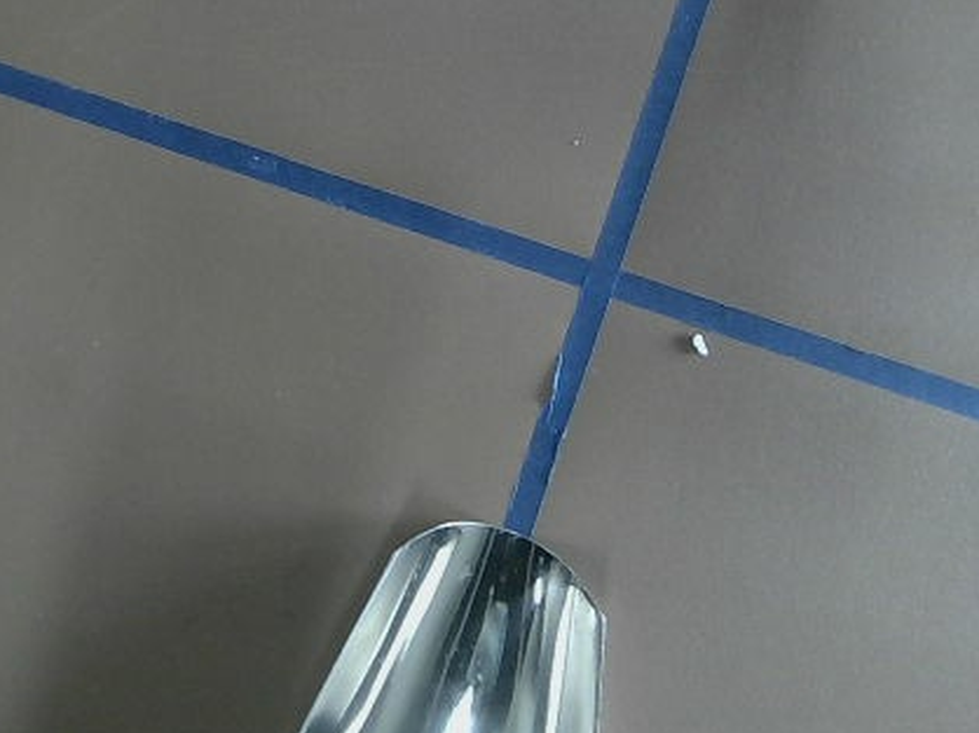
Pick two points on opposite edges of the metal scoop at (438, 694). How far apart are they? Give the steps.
Real size ~ 8.8 cm
Endpoints: (323, 687), (599, 704)
Size in the image = sqrt((599 - 323)**2 + (704 - 687)**2) = 277 px
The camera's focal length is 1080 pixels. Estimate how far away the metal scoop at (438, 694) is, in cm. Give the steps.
Depth = focal length * real size / size in the image = 1080 * 8.8 / 277 = 34.3 cm
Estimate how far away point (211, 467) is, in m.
0.359
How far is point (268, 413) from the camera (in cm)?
36.0
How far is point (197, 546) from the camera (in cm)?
35.7
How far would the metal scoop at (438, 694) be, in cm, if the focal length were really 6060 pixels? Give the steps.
Depth = focal length * real size / size in the image = 6060 * 8.8 / 277 = 192.5 cm
